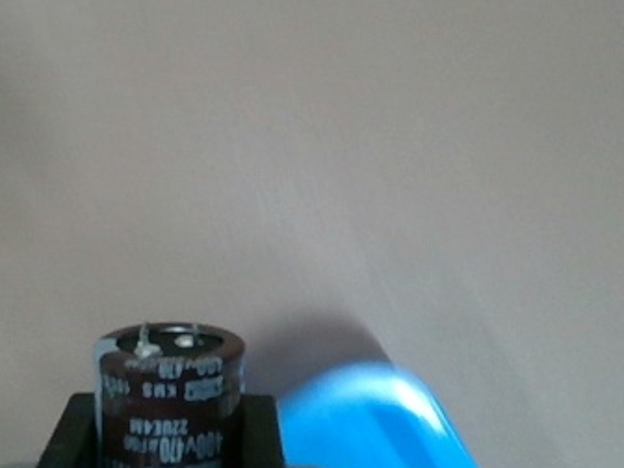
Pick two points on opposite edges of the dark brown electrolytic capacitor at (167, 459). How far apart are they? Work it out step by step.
True size ≈ 2.6 cm
Edge pixels: (101, 458), (238, 462)
Size in the image = √((238 − 101)² + (462 − 458)²) = 137 px
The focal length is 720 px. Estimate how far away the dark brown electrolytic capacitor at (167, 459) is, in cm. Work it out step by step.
Distance = focal length × true size ÷ size in the image = 720 × 2.6 ÷ 137 = 13.7 cm
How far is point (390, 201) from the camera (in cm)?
29.4
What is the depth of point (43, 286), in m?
0.275
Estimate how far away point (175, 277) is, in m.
0.284
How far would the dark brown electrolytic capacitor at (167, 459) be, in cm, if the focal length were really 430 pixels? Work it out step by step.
Distance = focal length × true size ÷ size in the image = 430 × 2.6 ÷ 137 = 8.2 cm
